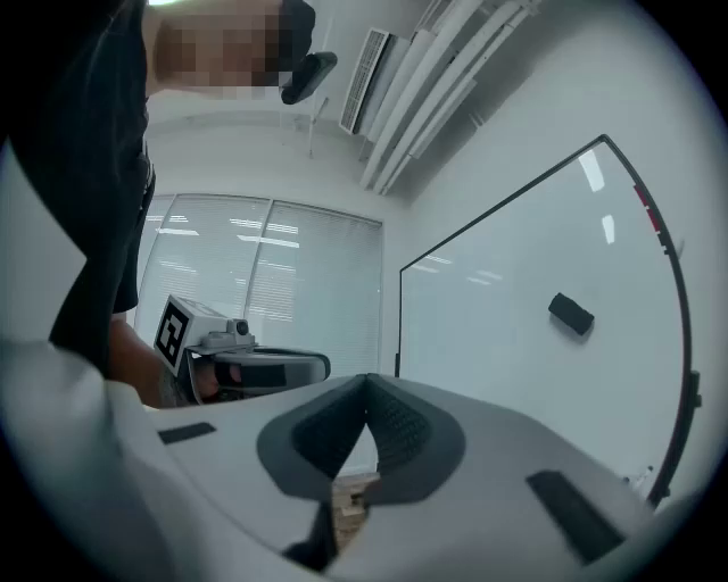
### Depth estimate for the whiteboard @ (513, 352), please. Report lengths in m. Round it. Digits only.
0.42

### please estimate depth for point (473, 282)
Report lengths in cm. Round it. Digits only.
62

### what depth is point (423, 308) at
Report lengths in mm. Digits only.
926

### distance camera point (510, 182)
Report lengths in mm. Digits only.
695

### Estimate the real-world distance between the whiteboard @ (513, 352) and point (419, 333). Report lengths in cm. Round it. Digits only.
54

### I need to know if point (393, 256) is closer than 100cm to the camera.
No.

